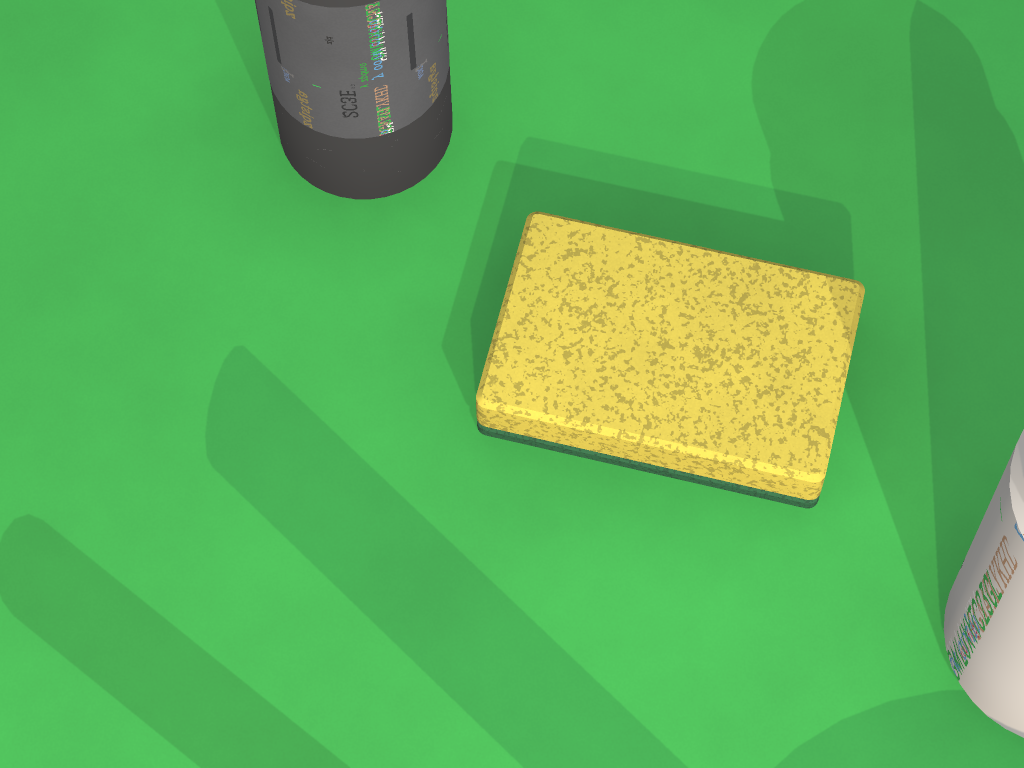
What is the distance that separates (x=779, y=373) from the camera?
766mm

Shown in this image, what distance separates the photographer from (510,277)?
78.3 centimetres

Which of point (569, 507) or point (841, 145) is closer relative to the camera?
point (569, 507)

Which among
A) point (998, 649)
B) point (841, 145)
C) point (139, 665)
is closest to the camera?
point (998, 649)

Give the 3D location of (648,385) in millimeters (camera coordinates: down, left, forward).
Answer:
(0, -43, 764)

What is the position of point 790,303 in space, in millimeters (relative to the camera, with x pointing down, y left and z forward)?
(-26, -89, 776)

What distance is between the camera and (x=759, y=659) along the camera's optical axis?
2.462 ft

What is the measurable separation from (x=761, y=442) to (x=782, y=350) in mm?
33

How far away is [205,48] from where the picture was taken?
0.848 m

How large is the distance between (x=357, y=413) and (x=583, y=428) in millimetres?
78

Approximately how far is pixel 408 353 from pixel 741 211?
0.406 ft

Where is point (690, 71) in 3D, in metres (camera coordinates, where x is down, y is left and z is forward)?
(-0.109, -0.062, 0.842)

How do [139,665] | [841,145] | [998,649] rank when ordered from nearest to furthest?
[998,649] → [139,665] → [841,145]

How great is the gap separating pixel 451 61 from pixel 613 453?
0.535 ft

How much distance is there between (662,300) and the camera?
777 millimetres

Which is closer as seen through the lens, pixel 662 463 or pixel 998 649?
pixel 998 649

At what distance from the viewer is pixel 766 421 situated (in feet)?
2.488

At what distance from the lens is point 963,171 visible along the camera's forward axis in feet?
2.705

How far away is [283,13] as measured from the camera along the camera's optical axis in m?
0.730

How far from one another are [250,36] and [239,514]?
181mm

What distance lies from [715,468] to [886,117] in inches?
6.05

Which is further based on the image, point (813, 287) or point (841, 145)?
point (841, 145)

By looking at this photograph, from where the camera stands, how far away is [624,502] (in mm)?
773
